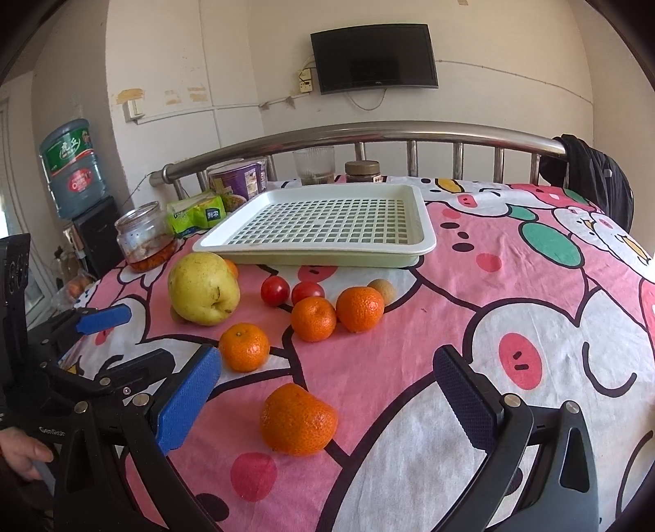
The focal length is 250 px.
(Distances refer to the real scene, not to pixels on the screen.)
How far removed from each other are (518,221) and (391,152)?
1351 millimetres

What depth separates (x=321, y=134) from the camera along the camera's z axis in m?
0.613

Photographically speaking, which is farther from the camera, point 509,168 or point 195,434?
point 509,168

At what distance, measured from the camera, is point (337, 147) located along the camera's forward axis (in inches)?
61.72

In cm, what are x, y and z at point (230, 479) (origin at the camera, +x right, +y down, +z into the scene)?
(-6.0, 13.0, 11.0)

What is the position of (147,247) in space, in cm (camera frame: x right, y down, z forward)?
(-29.8, -4.4, 34.4)

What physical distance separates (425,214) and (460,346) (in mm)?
189

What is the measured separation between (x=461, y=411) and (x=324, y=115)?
5.860 ft

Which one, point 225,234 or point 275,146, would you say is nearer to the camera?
point 225,234

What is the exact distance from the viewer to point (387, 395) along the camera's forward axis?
0.507 feet

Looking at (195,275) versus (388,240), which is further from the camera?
(388,240)

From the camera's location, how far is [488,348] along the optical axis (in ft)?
0.547

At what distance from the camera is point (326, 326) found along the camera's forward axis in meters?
0.192

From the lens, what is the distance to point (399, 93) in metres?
1.249

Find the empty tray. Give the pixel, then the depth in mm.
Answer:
(426, 242), 246 mm

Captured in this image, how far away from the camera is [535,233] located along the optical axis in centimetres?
29.6

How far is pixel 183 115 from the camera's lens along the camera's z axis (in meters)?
0.890

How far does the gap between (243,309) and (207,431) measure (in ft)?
0.438
